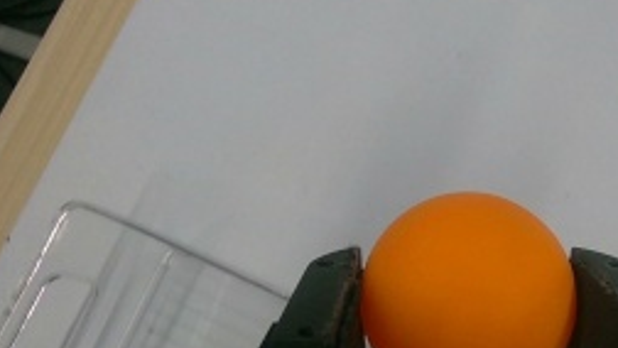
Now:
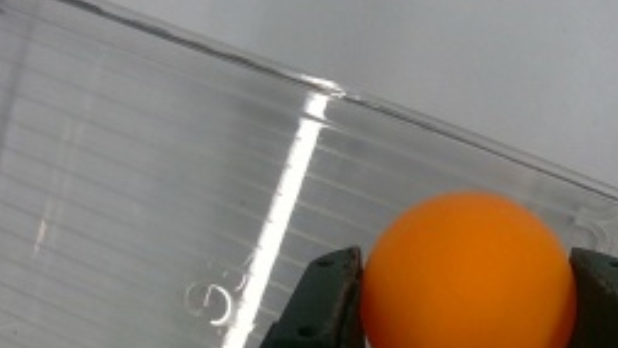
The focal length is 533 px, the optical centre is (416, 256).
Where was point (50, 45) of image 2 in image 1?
[212, 278]
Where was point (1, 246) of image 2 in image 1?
out of view
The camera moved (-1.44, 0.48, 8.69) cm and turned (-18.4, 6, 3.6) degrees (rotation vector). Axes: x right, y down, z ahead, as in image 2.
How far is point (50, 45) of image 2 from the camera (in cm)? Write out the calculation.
Match in image 1: (212, 278)
Lens distortion: small
Without the rotation = (212, 278) rotated by (18.4, -6, -3.6) degrees = (132, 116)
Disparity in x = 132 - 50 = 82 px
Pixels from centre = 132 - 416 = -284 px
Depth = (focal length * move right - pixels from centre * move ahead) / disparity = (533 * (-1.44) - (-284) * 8.69) / 82 = (-767.52 - (-2467.96)) / 82 = 1700.44 / 82 = 20.7 cm
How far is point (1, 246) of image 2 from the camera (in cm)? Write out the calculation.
Match in image 1: out of view, so can't triangulate
Depth ~ 21.1 cm
